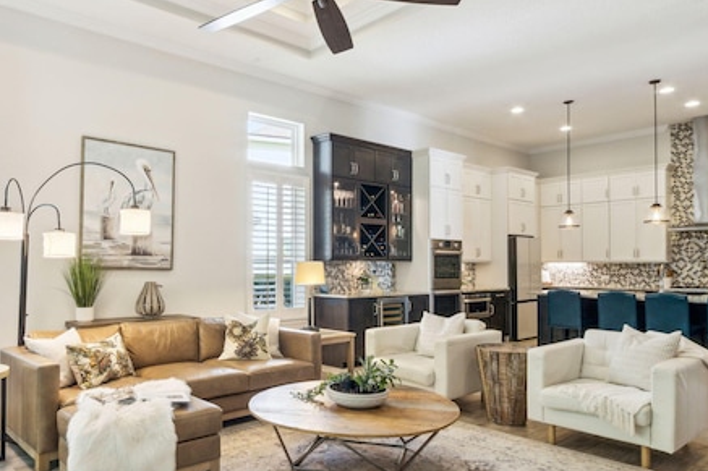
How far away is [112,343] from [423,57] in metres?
4.27

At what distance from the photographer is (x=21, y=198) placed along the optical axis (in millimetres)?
4289

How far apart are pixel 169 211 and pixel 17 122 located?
155 cm

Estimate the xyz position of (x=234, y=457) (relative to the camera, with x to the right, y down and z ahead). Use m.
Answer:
(-0.79, 1.46, 3.38)

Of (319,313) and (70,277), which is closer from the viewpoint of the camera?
(70,277)

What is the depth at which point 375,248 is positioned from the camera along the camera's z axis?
726 cm

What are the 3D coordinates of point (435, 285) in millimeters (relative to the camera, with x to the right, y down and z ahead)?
(1124, 722, 7737)

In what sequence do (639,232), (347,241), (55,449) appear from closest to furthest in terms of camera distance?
(55,449)
(347,241)
(639,232)

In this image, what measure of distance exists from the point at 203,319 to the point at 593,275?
7.41 metres

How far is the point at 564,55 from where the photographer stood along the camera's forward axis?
19.7ft

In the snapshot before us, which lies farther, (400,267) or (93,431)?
(400,267)

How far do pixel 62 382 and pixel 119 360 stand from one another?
1.38 ft

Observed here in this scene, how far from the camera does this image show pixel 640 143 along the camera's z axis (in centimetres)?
935

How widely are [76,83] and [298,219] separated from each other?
287 centimetres

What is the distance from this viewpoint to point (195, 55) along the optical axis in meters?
5.56

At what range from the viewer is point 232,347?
4.58 metres

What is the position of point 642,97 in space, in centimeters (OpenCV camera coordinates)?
(375, -179, 760)

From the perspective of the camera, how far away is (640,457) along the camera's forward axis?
3708mm

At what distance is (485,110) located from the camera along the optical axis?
8.15 meters

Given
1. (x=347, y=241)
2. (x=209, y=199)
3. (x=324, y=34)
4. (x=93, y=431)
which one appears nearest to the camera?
(x=93, y=431)

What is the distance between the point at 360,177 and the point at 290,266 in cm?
152

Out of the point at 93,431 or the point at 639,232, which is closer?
the point at 93,431

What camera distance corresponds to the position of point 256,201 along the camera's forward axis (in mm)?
6125
